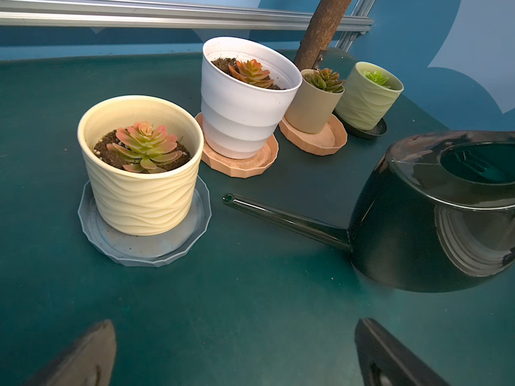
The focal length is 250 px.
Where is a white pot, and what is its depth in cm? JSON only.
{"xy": [244, 110], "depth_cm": 29.5}
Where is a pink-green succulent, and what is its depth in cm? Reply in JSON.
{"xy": [150, 144], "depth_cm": 23.2}
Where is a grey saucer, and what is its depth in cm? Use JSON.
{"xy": [111, 241], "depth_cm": 24.9}
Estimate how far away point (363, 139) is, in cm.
50.4
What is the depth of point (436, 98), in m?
0.684
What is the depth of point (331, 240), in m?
0.274
